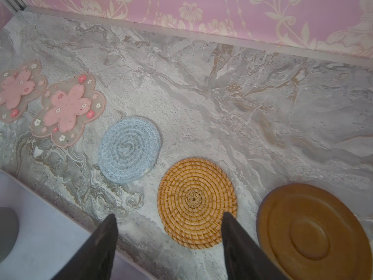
- How far from the camera would you say the wooden coaster near (313,232) is? Say it as you would aloud.
- Twenty centimetres.
- How far from the camera would you say the blue woven coaster near (129,149) is? Say it as you would aloud.
- Twenty-seven centimetres.
- How far from the camera would you say the rattan coaster near (197,203) is? Say it as you would aloud.
- Twenty-three centimetres.
- Where's the rattan coaster near (197,203) relative to the claw, left or right?
- Right.
- Which side would I find the wooden coaster near (313,232) on relative to my fingers, left or right?
- Right.
- Measure the sideways offset of the blue woven coaster near (129,149) from the jaws. Say it as you would aloud.
- Left six centimetres.
